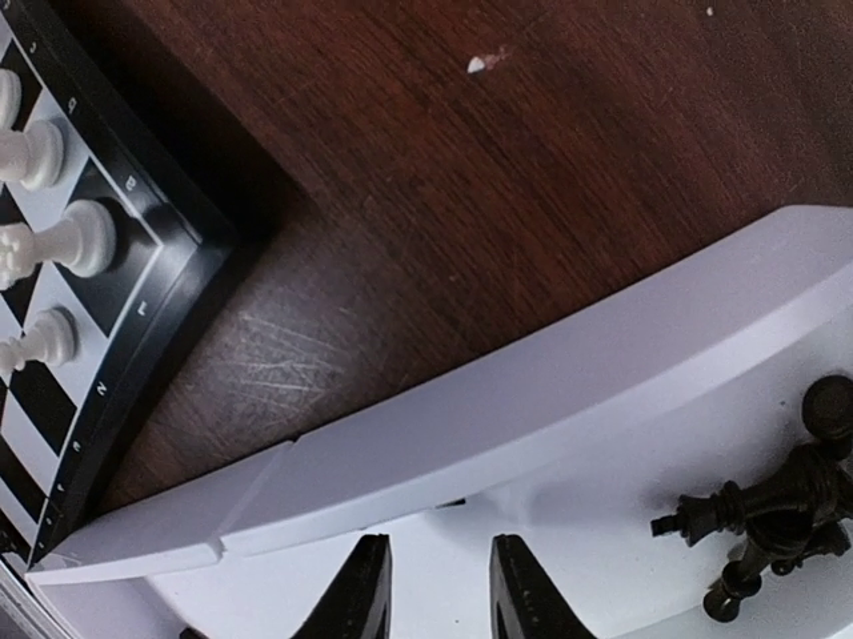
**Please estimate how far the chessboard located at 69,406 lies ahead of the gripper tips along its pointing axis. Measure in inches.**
~0.7 inches

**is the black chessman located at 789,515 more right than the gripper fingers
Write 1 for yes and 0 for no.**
1

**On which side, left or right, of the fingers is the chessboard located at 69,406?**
left

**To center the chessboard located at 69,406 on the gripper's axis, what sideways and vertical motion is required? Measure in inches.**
left 4.2 inches / up 0.9 inches

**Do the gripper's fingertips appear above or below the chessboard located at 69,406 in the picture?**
below

